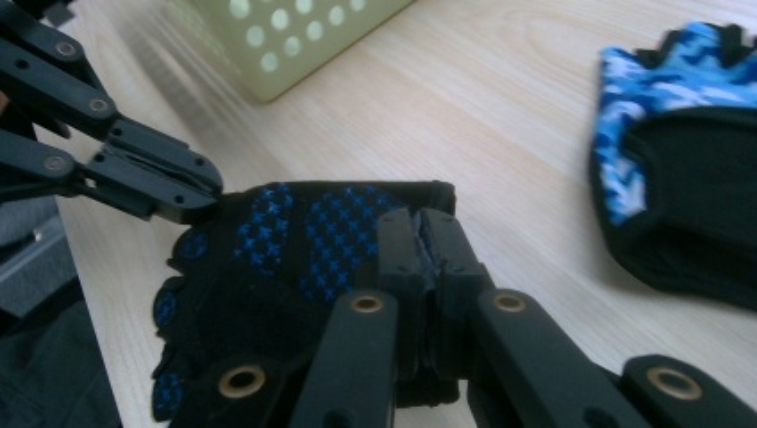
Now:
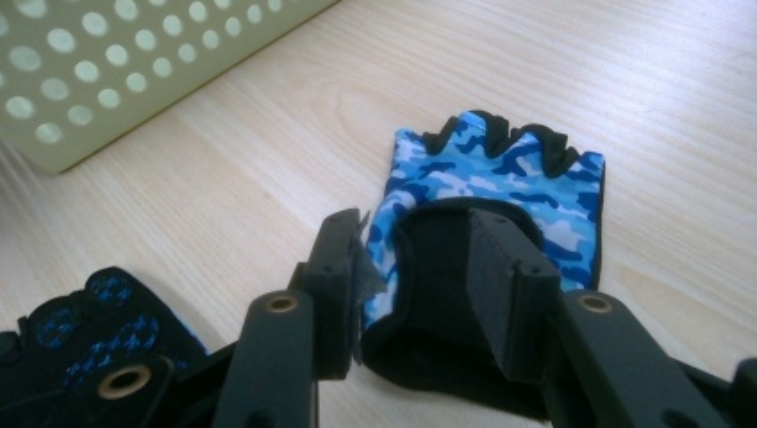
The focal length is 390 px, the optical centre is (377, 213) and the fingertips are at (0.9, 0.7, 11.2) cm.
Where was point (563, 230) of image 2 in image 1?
out of view
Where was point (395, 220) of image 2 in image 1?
[623, 129]
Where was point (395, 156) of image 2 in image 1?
[605, 73]
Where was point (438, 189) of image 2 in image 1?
[667, 100]
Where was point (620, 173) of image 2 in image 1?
out of view
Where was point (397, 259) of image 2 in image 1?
[637, 163]
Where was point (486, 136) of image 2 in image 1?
[720, 46]
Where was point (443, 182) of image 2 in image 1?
[672, 93]
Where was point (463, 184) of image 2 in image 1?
[695, 95]
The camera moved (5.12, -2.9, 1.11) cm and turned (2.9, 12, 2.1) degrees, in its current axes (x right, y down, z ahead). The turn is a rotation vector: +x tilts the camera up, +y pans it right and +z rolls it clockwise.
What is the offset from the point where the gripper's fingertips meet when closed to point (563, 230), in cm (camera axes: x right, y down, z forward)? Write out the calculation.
In image 1: out of view, so can't triangulate
Estimated depth ≈ 14.4 cm
Right of the camera = (x - centre x) × depth / focal length = (563 - 377) × 14.4 / 390 = 6.9 cm
Down from the camera = (y - centre y) × depth / focal length = (230 - 213) × 14.4 / 390 = 0.6 cm
Offset = (right, down, depth) - fingertips = (6.9, 0.6, 14.4) - (0.9, 0.7, 11.2) = (6.0, -0.1, 3.2) cm
Between the fingers? no
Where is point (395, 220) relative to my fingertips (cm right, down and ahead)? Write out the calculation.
In image 1: (623, 129)
Lens distortion: small
Corrected for the turn = (623, 129) rotated by (-2.9, -12, -2.1) degrees = (517, 150)
Parallax in x = 517 - 395 = 122 px
Pixels from centre = 517 - 377 = 140 px
Depth = (focal length × move right - pixels from centre × move ahead) / parallax = (390 × 5.12 - 140 × 1.11) / 122 = (1996.8 - 155.4) / 122 = 1841.4 / 122 = 15.1 cm
Right of the camera = (x - centre x) × depth / focal length = (395 - 377) × 15.1 / 390 = 0.7 cm
Down from the camera = (y - centre y) × depth / focal length = (220 - 213) × 15.1 / 390 = 0.3 cm
Offset = (right, down, depth) - fingertips = (0.7, 0.3, 15.1) - (0.9, 0.7, 11.2) = (-0.2, -0.4, 3.9) cm
Between the fingers? no
